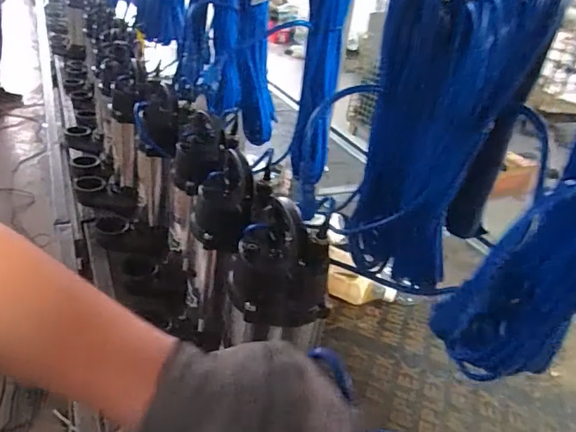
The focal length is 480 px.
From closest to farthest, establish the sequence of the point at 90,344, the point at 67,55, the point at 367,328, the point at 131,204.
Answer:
1. the point at 90,344
2. the point at 367,328
3. the point at 131,204
4. the point at 67,55

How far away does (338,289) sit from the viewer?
1.029 metres

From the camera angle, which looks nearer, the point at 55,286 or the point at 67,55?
the point at 55,286

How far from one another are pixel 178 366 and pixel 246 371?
4.4cm

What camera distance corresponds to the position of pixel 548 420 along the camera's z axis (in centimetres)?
85.7

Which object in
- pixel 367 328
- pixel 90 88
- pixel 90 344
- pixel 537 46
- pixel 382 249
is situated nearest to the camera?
pixel 90 344

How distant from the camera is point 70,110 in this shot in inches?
68.09

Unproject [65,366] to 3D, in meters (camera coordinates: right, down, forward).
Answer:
(-0.146, 0.099, 0.298)

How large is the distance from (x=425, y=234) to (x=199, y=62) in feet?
2.124

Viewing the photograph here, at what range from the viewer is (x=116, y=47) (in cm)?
121.3

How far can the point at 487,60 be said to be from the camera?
42.2 cm

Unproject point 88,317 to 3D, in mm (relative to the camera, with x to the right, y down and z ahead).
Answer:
(-135, 69, 309)

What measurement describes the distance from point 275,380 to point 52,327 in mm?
154

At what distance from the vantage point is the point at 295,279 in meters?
0.549

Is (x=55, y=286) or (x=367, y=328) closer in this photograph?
(x=55, y=286)

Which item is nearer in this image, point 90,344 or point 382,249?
point 90,344

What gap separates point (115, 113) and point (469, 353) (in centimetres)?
84.9

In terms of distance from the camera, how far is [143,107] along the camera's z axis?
2.990 feet

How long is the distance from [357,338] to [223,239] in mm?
428

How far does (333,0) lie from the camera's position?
0.668 metres

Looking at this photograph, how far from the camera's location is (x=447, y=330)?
1.648 feet

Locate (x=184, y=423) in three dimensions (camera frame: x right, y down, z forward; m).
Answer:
(-0.061, 0.122, 0.273)

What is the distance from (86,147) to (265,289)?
1.042 metres
